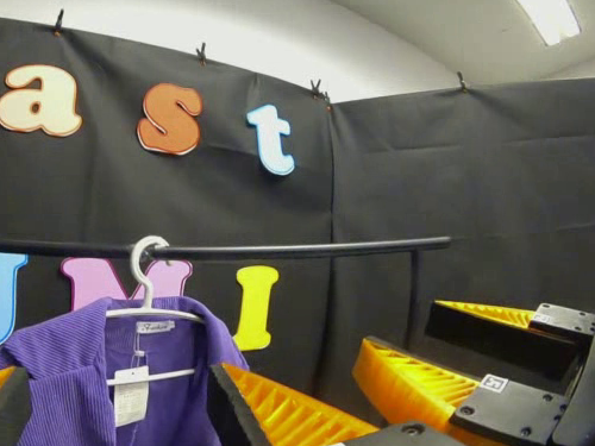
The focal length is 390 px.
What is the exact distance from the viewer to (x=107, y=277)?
790 millimetres

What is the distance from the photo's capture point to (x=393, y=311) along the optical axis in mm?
1165

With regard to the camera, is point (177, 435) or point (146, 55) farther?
point (146, 55)

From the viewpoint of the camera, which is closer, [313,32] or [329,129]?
[329,129]

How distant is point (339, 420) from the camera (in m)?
0.12

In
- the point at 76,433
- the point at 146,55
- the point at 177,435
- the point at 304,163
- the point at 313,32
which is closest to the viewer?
the point at 76,433

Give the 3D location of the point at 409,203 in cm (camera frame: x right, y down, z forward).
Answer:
(34.6, -5.4, 111.5)

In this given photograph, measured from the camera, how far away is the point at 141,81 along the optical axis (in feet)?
3.24

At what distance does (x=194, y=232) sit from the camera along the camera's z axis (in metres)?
0.98

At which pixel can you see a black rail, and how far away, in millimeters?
(312, 249), 441 millimeters

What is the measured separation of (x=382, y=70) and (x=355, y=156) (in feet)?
4.56

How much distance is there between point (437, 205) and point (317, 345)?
1.970ft

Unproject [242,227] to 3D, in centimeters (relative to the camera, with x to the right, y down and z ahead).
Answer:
(-15.7, 1.5, 107.8)

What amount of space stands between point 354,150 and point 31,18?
115.3 cm

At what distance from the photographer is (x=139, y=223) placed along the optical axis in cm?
89.0

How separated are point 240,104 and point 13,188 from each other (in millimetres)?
773

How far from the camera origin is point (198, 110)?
1079 millimetres

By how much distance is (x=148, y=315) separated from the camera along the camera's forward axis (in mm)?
387
